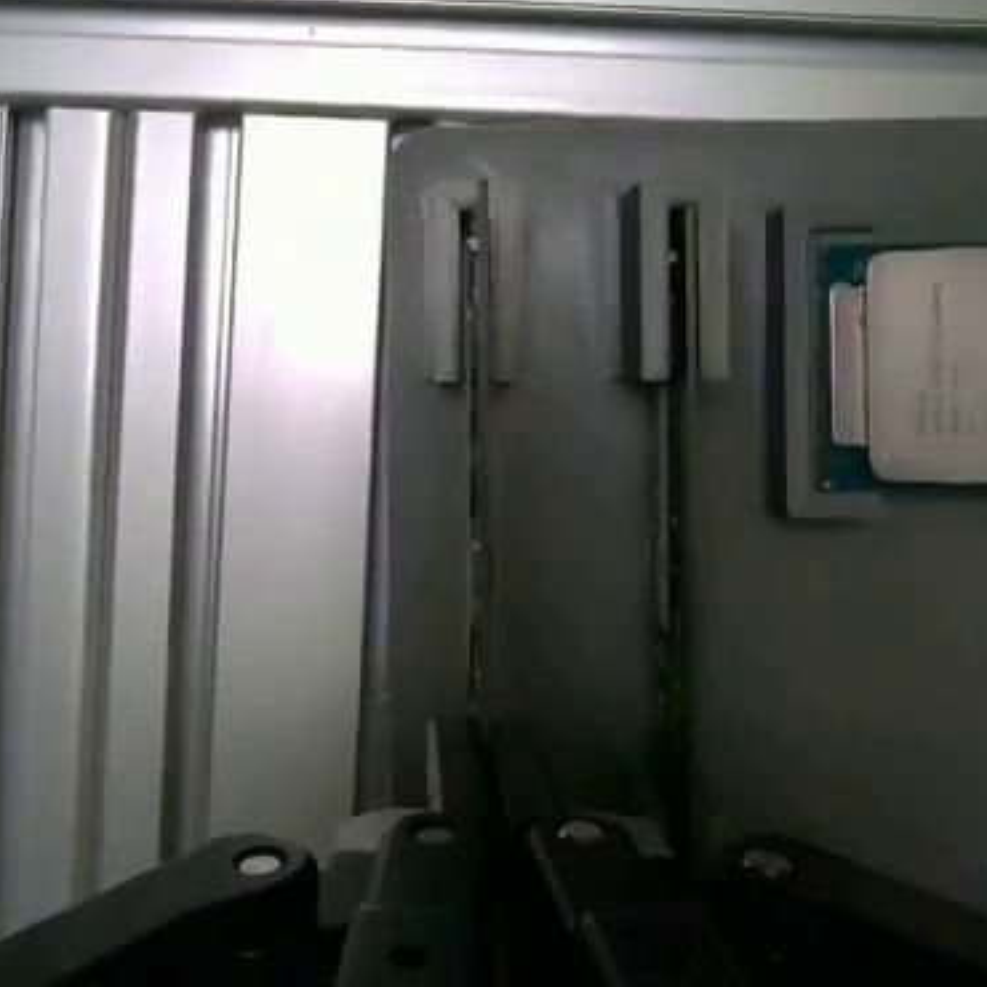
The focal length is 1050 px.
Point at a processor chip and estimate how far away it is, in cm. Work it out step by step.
Pixel: (974, 348)
Edge pixels: (973, 249), (973, 484)
Apparent size = 484 - 249 = 235 px
True size ≈ 4.3 cm
Depth = focal length × true size / apparent size = 1050 × 4.3 / 235 = 19.2 cm
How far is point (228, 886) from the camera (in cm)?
9.4
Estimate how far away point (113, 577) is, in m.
0.217
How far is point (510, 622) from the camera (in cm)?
20.6
